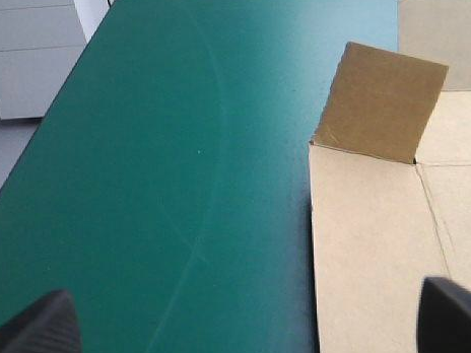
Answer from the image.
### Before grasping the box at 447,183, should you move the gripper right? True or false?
true

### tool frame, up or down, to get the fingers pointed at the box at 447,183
down

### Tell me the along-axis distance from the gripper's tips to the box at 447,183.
about 29.5 centimetres

